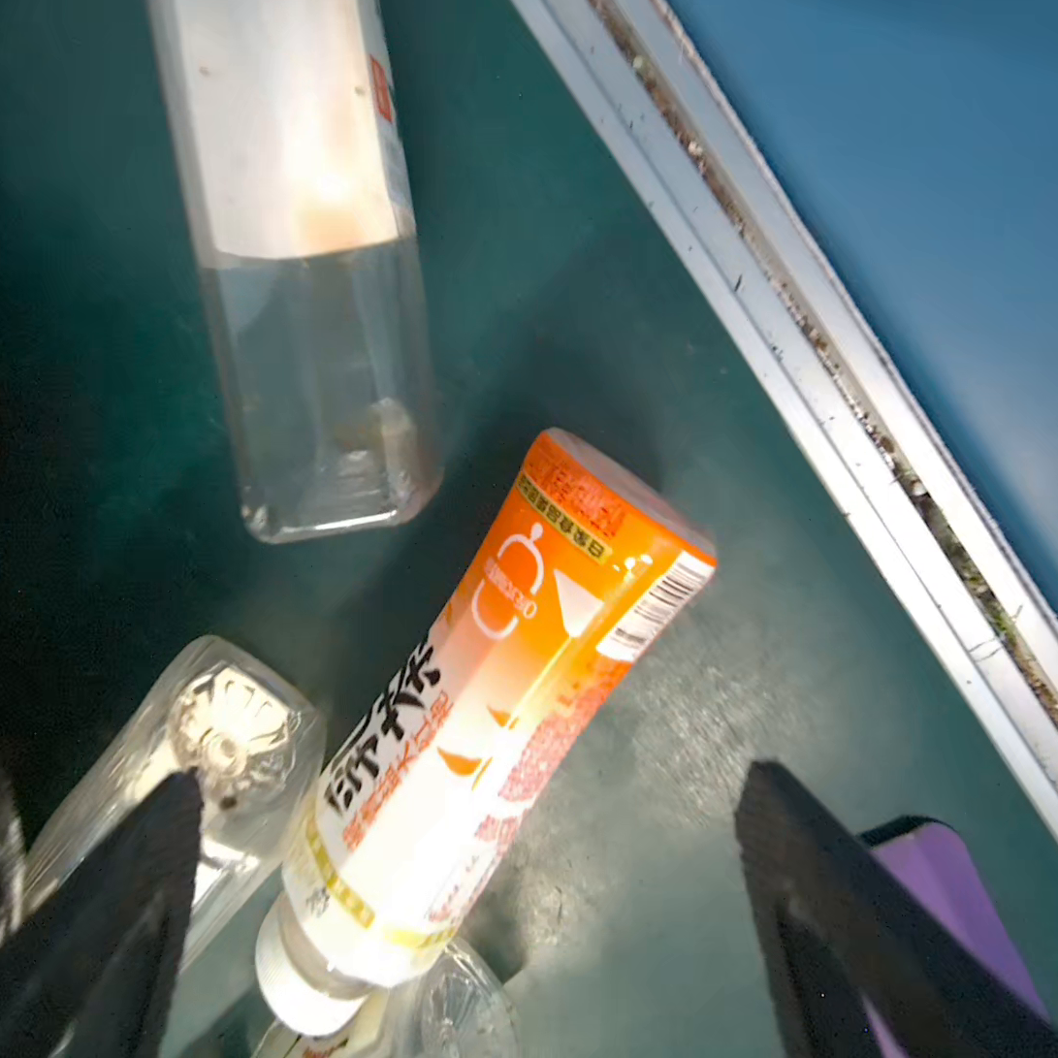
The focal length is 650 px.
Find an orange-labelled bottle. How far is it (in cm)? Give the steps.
Location: (521, 704)
Opposite edges: (371, 706), (531, 810)
Span in the image = √((531 − 371)² + (810 − 706)²) = 191 px
Actual span ≈ 5.2 cm
Distance = focal length × actual span / span in the image = 650 × 5.2 / 191 = 17.7 cm
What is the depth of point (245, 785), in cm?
18.1
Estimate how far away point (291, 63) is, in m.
0.154
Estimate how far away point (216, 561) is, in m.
0.231
